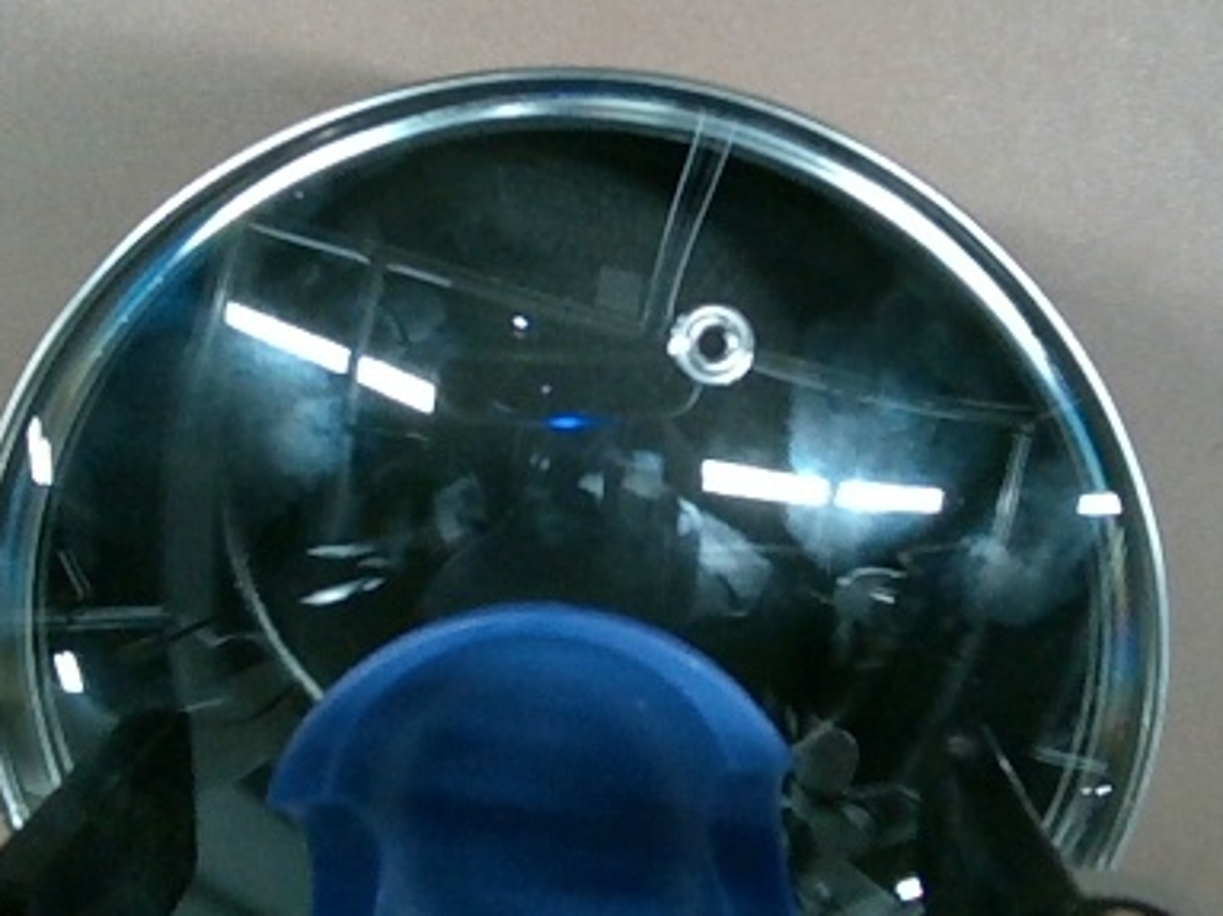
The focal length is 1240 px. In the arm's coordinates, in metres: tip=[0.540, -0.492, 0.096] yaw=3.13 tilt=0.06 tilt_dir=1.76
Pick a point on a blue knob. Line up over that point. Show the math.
Blue knob: at (531, 853)
Where the gripper would land: (558, 791)
Gap right in the image ≈ -0.001 m
Gap up in the image ≈ 0.008 m (as if seen from straight overhead; perspective puts the point's pixel below the landing spot)
Image right, in the arm's axes = (cos(yaw), sin(yaw)) = (cos(3.13), sin(3.13)) = (-1.000, 0.012)
Image up, in the arm's axes = (-sin(yaw), cos(yaw)) = (-0.012, -1.000)
Move = gap right × image right + gap up × image up = -0.001 × (-1.000, 0.012) + 0.008 × (-0.012, -1.000) = (0.001, -0.008) m
New position = tip + move = (0.540, -0.492) + (0.001, -0.008) = (0.541, -0.500) m
Distance to move = √(0.001² + (-0.008)²) = 0.008 m
Lined up to begin with (within 0.02 m)? 0.008 < 0.02, so yes
